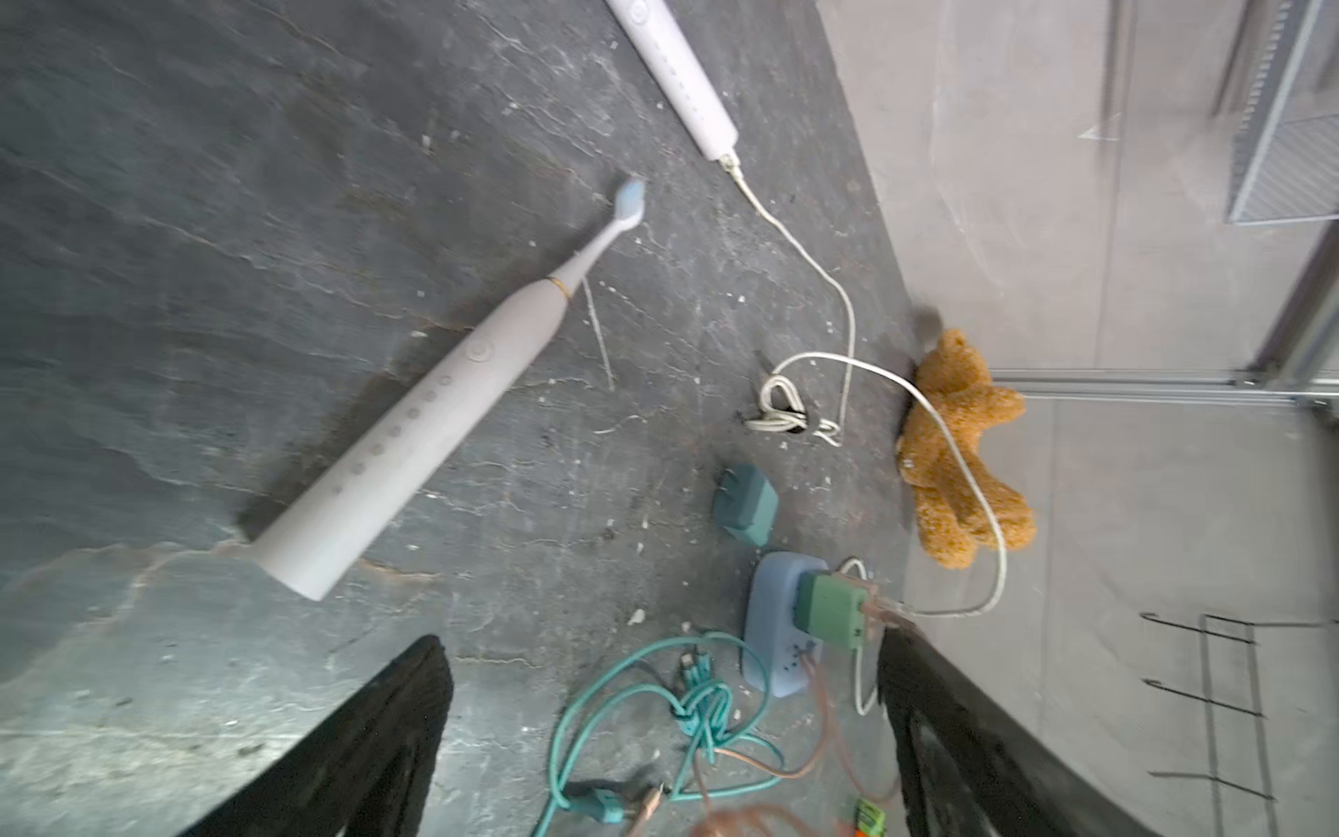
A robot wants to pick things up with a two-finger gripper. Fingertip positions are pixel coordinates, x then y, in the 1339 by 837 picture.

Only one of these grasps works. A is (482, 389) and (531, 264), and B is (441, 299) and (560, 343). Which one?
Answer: B

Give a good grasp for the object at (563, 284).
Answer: [[464, 293], [531, 381]]

